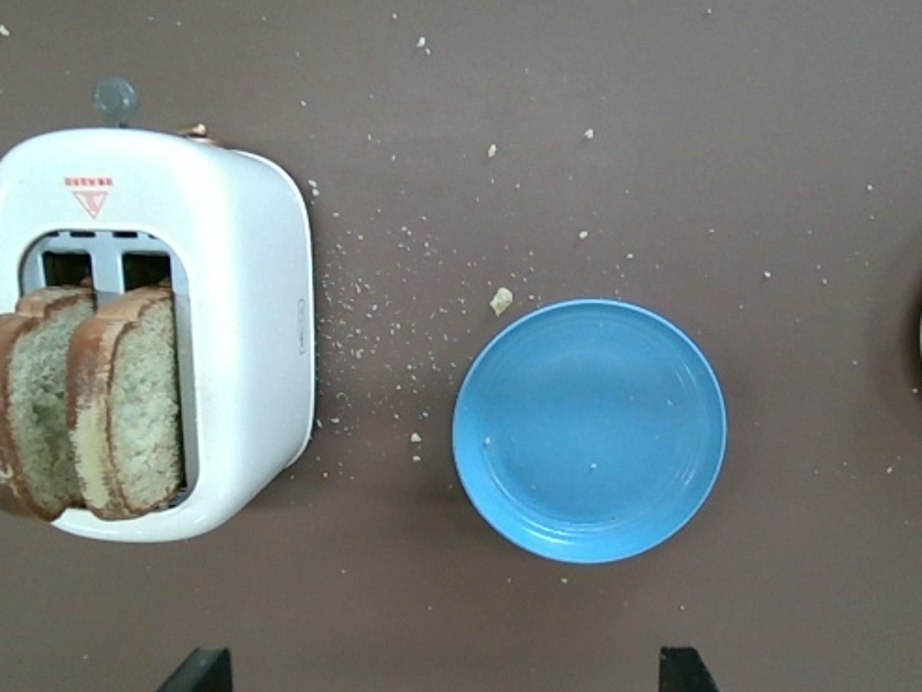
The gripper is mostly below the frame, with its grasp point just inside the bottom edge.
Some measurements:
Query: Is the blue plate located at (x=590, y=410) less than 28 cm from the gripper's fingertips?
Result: No
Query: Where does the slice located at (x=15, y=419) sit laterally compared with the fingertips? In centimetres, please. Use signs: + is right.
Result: -20.3
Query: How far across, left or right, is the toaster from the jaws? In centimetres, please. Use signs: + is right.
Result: -17.8
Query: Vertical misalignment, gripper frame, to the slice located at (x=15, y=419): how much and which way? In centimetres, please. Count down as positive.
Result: -3.5
